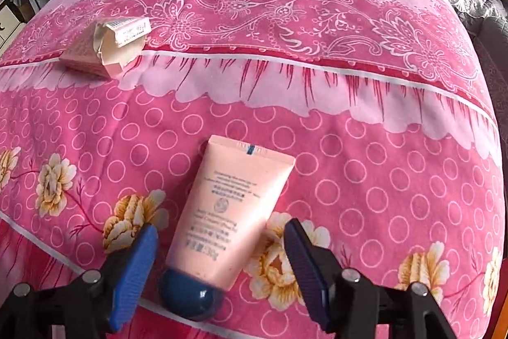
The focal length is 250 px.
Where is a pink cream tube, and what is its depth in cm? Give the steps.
Pixel: (232, 212)
Edges: (180, 215), (257, 244)
Size in pixels = sqrt((257 - 180)**2 + (244 - 215)**2) = 82 px
Physical size ~ 4.1 cm
Depth = focal length * physical size / size in pixels = 250 * 4.1 / 82 = 12.5 cm
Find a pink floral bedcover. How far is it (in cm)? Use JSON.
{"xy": [363, 138], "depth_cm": 13.6}
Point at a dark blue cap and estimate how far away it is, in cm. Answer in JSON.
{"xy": [190, 295], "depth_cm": 10.0}
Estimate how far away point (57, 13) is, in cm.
29.4
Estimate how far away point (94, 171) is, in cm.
16.1
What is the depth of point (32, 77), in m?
0.234
